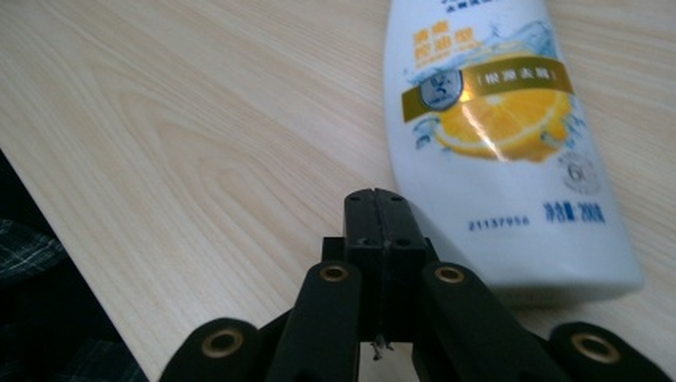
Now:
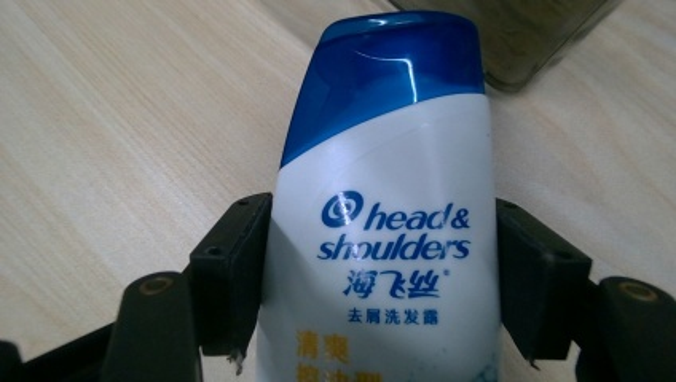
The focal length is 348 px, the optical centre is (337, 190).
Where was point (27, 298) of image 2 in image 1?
[203, 128]
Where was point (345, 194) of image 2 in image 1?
out of view
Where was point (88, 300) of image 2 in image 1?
[246, 121]
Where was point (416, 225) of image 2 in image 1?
out of view
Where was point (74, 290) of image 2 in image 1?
[235, 118]
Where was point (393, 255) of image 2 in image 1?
out of view
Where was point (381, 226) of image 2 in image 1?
out of view
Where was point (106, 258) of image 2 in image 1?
[257, 97]
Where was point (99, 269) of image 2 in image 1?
[253, 104]
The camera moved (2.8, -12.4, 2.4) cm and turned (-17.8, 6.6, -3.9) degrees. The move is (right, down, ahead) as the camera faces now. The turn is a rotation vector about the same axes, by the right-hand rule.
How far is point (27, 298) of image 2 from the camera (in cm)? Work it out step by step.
In image 1: (203, 128)
Lens distortion: small
Without the rotation = (203, 128) rotated by (17.8, -6.6, 3.9) degrees = (144, -15)
Parallax in y = -15 − 298 = -313 px
Pixels from centre = -15 − 190 = -205 px
Depth = (focal length × move down − pixels from centre × move ahead) ÷ parallax = (348 × (-12.4) − (-205) × 2.4) ÷ (-313) = (-4315.2 − (-492)) ÷ (-313) = -3823.2 ÷ (-313) = 12.2 cm
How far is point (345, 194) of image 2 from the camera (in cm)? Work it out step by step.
In image 1: out of view, so can't triangulate
Depth by eye ≈ 7.1 cm
